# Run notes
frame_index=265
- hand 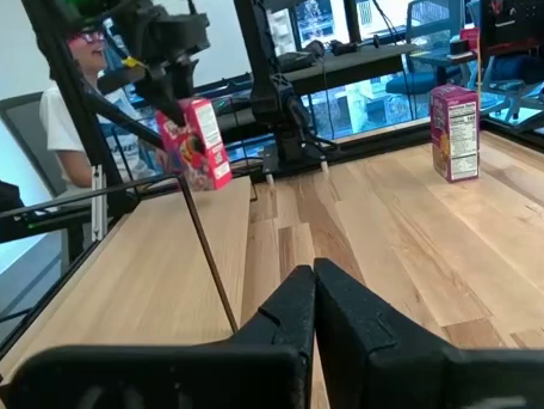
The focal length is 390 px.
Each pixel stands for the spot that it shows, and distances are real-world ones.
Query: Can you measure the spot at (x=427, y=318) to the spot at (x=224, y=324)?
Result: 0.6 feet.
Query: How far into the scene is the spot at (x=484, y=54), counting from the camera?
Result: 7.3 feet.
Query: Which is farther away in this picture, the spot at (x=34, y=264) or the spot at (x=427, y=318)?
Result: The spot at (x=34, y=264).
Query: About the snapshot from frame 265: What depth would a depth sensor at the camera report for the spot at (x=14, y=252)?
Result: 10.8 feet.
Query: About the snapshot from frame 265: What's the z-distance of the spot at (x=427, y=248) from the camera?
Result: 1.4 feet.
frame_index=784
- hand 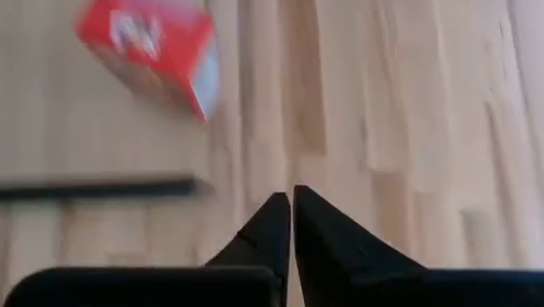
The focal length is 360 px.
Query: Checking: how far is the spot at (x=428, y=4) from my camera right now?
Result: 1.3 feet.
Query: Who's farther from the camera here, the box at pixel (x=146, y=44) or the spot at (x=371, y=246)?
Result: The box at pixel (x=146, y=44).
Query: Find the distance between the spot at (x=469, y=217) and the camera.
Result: 1.2 feet.
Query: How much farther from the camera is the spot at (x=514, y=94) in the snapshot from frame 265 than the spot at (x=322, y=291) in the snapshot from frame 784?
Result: 9.4 feet.
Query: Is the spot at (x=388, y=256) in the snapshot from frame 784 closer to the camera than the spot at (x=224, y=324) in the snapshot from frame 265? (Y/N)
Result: Y.
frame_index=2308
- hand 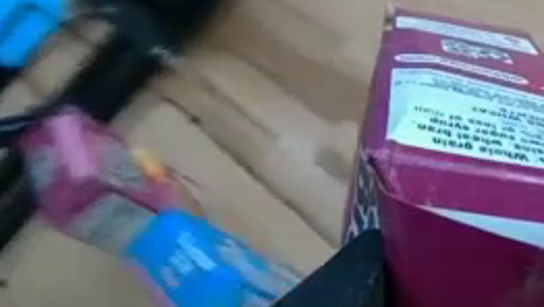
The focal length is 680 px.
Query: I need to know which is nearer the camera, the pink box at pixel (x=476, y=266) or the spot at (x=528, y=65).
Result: The pink box at pixel (x=476, y=266).
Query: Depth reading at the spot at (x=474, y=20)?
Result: 1.7 feet.
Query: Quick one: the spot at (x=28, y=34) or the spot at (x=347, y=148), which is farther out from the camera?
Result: The spot at (x=28, y=34).
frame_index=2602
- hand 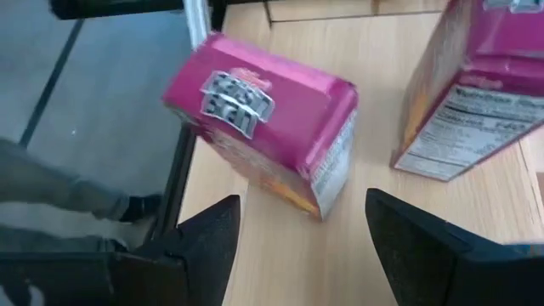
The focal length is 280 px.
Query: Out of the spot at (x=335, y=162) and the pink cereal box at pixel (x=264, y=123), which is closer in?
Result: The pink cereal box at pixel (x=264, y=123).
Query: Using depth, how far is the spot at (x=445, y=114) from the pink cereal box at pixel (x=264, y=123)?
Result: 0.3 feet.
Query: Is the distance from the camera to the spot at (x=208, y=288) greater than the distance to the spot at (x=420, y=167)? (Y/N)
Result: N.
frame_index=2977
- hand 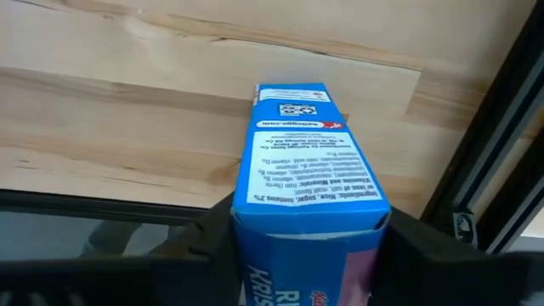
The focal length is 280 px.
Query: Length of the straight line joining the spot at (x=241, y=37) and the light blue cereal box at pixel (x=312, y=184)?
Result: 0.4 feet.
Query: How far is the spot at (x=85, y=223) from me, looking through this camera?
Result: 0.7 feet.
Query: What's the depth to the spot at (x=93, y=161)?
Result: 0.6 feet.
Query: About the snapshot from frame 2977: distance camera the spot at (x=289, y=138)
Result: 0.3 feet.
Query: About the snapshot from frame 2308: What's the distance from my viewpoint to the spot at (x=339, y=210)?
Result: 1.7 feet.
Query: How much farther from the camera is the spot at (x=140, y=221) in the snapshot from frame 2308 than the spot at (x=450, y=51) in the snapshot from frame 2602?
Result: 1.1 feet.
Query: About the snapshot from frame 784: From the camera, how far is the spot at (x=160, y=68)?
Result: 0.7 feet.
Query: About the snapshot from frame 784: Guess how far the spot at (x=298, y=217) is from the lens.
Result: 0.3 feet.
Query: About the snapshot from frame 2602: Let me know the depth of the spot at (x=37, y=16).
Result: 6.4 feet.
